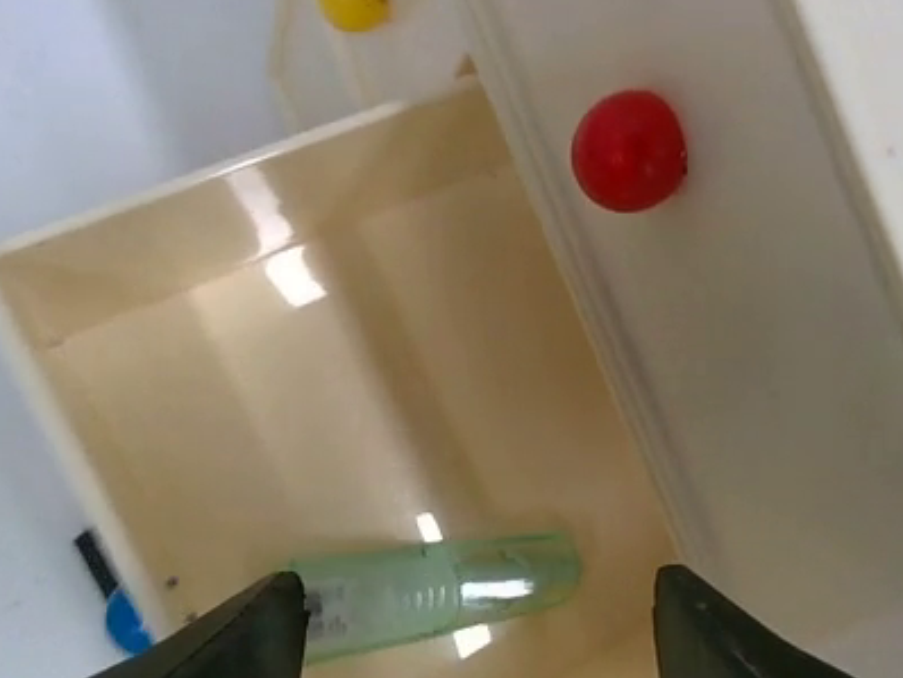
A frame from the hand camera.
grip width for the red-knobbed seen at (631, 150):
0.019 metres
more remote of the green highlighter seen at (441, 590) and the red-knobbed seen at (631, 150):
The green highlighter
